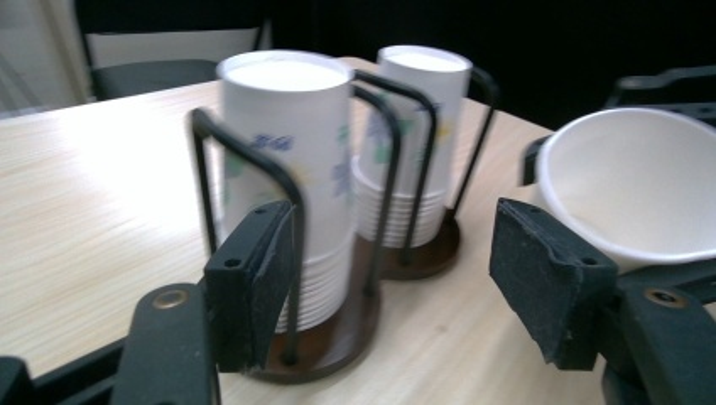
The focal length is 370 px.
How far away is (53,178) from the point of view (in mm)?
303

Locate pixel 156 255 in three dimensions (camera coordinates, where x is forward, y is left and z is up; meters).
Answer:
(0.250, 0.138, -0.036)

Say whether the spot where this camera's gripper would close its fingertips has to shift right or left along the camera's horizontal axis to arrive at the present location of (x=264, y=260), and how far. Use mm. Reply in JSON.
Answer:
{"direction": "left", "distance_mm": 29}

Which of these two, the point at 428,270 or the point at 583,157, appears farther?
the point at 428,270

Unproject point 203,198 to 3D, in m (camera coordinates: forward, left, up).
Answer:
(0.173, 0.073, 0.002)

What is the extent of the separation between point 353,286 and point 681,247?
0.531 ft

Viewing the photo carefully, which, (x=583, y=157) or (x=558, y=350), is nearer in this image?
(x=558, y=350)

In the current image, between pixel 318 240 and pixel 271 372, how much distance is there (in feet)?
0.242

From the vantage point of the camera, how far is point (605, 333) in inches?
2.64

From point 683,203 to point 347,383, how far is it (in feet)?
0.571

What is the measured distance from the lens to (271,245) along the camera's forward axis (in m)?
0.081

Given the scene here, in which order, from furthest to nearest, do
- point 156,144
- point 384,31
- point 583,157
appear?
1. point 384,31
2. point 156,144
3. point 583,157

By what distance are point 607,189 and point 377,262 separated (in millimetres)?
120

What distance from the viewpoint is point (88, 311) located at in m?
0.211

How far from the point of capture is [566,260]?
7.0cm

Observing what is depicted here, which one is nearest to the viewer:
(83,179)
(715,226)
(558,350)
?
(558,350)

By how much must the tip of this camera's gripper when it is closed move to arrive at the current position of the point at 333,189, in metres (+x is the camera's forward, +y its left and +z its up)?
(0.048, 0.020, 0.013)

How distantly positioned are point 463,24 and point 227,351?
0.829 metres

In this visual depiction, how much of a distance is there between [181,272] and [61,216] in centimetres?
11.2

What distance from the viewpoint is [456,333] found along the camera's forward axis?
22.7cm

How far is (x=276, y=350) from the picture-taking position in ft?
0.629

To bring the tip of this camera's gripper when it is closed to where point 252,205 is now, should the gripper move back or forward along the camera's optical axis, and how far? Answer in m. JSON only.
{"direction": "forward", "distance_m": 0.043}

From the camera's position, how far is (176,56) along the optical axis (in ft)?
4.586

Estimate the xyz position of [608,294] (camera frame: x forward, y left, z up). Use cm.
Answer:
(6.7, -4.6, -1.7)

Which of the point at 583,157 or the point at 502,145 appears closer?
the point at 583,157

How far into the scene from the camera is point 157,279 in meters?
0.235

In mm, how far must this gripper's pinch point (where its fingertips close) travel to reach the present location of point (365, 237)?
158
